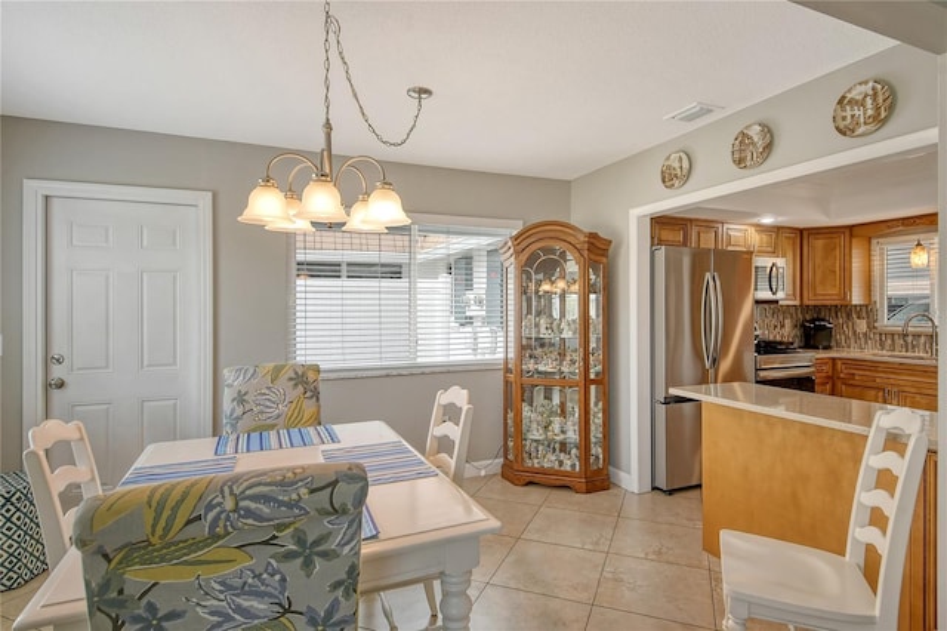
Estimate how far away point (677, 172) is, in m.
3.299
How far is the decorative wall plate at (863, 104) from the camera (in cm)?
225.0
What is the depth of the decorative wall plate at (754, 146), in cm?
277.0
